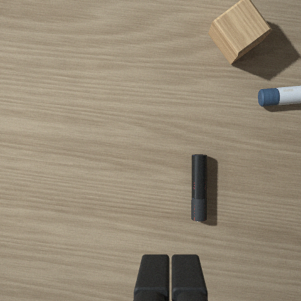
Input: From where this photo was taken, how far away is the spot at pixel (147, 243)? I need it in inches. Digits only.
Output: 8.7
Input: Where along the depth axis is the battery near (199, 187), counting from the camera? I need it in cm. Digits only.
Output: 20.5
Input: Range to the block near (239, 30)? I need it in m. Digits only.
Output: 0.184
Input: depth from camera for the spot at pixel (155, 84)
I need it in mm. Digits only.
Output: 215
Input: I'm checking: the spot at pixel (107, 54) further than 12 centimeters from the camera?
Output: Yep
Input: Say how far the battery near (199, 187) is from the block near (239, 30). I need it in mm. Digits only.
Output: 100
